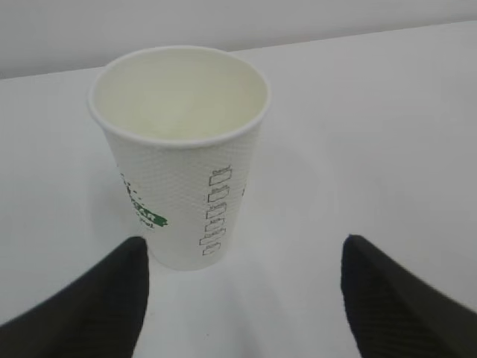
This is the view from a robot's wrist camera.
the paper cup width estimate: 0.072 meters
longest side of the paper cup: 0.102 meters
